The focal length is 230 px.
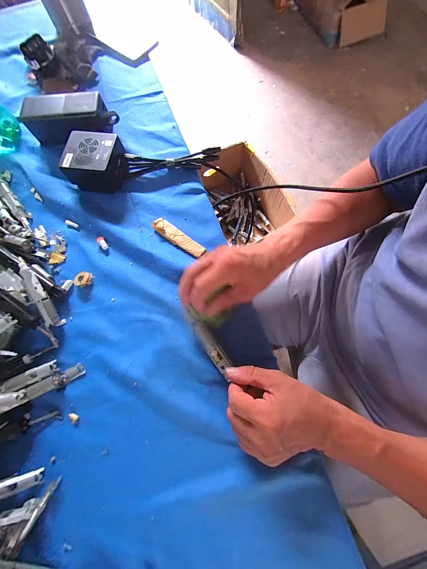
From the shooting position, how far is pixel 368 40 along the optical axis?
1.223 metres

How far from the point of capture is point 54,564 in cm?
23.5

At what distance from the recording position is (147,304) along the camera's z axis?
316mm

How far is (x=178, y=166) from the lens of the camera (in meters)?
0.370

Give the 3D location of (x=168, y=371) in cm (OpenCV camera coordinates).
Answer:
(-5.8, 11.1, 28.7)

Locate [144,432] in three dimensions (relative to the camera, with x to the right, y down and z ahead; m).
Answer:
(-0.083, 0.179, 0.274)

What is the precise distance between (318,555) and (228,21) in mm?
1963

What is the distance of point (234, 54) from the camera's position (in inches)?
50.13

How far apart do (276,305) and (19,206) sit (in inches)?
17.52

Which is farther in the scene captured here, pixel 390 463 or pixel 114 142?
pixel 114 142

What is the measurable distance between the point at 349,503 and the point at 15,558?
42.0cm

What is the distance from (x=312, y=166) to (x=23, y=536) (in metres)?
1.374

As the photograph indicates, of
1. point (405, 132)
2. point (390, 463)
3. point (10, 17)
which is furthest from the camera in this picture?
point (10, 17)

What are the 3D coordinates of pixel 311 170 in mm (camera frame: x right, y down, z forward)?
(473, -555, 1098)

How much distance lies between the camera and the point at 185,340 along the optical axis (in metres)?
0.296

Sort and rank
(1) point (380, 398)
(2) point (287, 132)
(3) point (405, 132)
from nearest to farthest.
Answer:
(3) point (405, 132)
(1) point (380, 398)
(2) point (287, 132)

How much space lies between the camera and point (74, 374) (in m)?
0.292

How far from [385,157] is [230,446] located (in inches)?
15.56

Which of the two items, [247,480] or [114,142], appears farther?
[114,142]

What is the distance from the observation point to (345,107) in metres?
1.160

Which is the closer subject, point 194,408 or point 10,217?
point 194,408

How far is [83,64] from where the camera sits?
433 mm

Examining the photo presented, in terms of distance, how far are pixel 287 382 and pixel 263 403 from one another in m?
0.040
